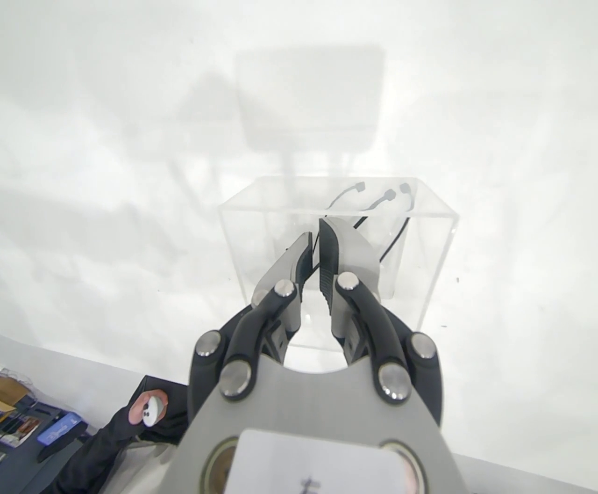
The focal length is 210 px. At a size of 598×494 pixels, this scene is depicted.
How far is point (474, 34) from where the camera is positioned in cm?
8.1

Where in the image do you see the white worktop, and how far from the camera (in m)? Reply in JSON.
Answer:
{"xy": [117, 188], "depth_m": 0.144}

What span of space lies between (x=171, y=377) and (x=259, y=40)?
0.392 metres

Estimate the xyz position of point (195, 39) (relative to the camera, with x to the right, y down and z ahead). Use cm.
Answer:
(-5.6, -8.8, 9.6)

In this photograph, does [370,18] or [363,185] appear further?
[363,185]

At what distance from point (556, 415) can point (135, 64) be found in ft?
1.388

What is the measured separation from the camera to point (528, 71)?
8.3 cm

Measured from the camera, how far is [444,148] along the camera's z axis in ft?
0.333

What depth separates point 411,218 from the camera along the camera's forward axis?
12.1cm

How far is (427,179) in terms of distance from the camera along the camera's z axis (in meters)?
0.110

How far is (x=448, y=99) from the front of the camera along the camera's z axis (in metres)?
0.092

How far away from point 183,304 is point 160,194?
0.373 feet

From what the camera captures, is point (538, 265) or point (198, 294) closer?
point (538, 265)

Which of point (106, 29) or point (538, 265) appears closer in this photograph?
point (106, 29)

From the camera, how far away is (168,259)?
0.171 meters

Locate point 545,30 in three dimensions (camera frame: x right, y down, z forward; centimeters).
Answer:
(8.6, -7.5, 7.7)

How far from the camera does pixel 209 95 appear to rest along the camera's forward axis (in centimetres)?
10.6

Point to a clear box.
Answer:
[437, 261]

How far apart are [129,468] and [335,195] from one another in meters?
0.934
